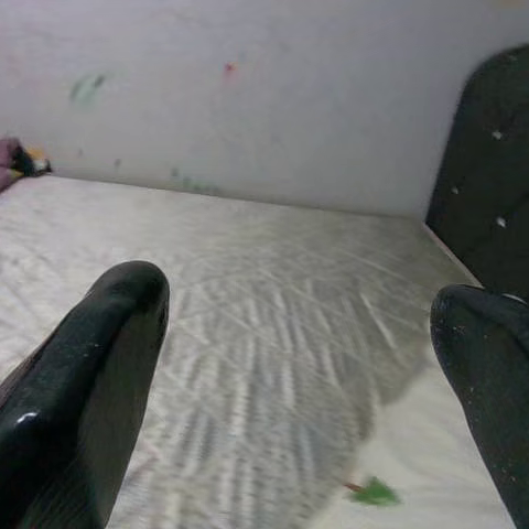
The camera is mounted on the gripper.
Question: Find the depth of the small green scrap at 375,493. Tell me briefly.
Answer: 0.420 m from the camera.

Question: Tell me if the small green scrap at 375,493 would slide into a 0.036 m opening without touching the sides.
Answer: yes

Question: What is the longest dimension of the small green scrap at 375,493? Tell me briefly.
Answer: Looks like 0.042 m.

